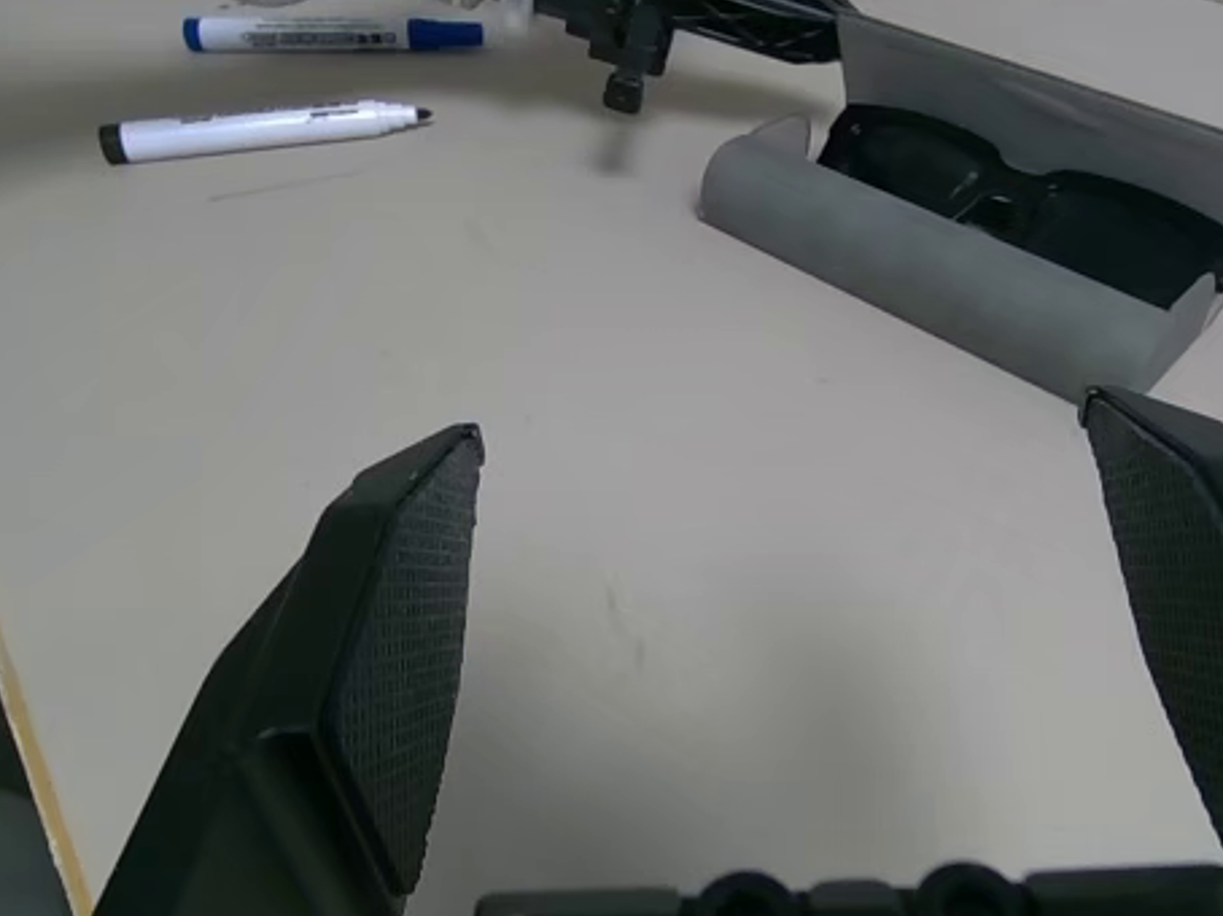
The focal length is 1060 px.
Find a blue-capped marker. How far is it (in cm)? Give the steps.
Pixel: (303, 33)
Opposite edges: (184, 35), (483, 35)
Span in pixels = 483 − 184 = 299 px
Real span ≈ 12.0 cm
Distance = focal length × real span ÷ span in pixels = 1060 × 12.0 ÷ 299 = 42.5 cm
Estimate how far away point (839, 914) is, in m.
0.064
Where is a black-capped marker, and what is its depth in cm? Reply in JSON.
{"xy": [249, 133], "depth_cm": 37.3}
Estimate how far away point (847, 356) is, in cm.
31.4
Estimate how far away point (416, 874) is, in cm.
9.3
